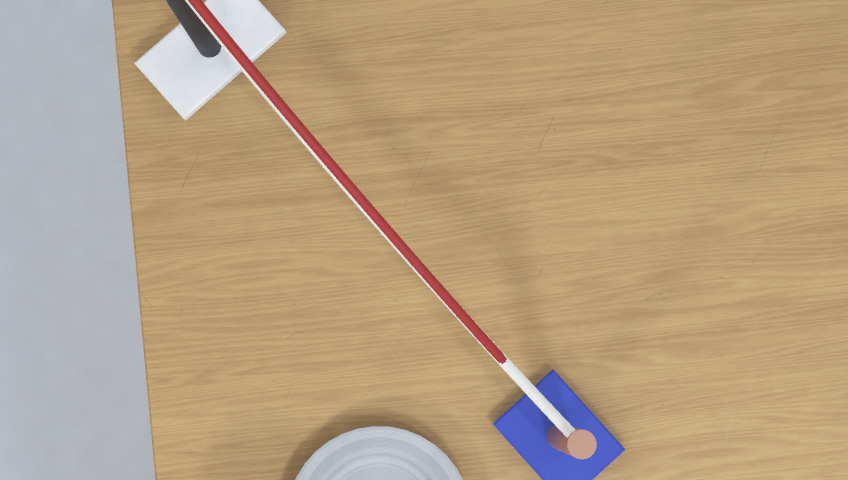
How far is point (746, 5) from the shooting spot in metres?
1.438

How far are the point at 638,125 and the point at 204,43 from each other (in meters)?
0.401

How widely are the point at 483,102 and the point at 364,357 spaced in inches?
10.16

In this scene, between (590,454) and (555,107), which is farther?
(555,107)

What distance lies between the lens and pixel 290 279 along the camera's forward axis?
1412mm

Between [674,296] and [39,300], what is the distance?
122.8 cm

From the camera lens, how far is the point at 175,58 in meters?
1.415

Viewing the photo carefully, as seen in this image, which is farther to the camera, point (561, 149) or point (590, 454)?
point (561, 149)

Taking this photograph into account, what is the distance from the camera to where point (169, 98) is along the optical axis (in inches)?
55.59

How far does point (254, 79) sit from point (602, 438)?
467mm

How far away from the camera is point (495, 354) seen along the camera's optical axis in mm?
1237

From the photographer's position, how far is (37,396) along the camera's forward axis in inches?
91.44

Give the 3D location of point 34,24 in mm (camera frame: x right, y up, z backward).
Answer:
(-597, 330, -2376)

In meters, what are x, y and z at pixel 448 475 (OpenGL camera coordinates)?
(0.022, -0.209, -1.379)

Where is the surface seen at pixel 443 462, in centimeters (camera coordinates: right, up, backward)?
(1.7, -19.8, -137.9)

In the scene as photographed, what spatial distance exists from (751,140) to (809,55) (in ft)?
0.317

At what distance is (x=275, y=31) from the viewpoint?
1418mm

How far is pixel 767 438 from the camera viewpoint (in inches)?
55.10

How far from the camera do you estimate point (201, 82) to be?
4.637ft

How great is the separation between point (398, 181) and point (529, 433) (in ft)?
0.845
